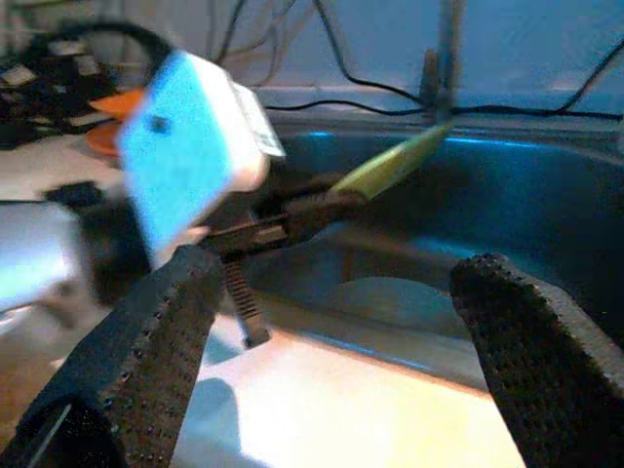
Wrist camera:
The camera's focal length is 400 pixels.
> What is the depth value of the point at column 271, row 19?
594 millimetres from the camera.
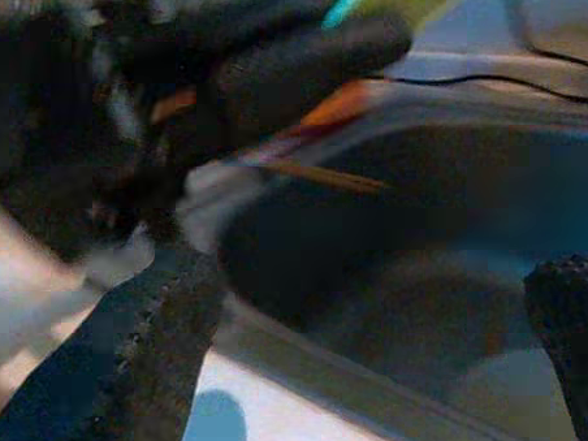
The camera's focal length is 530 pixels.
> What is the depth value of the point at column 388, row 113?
545 millimetres from the camera.
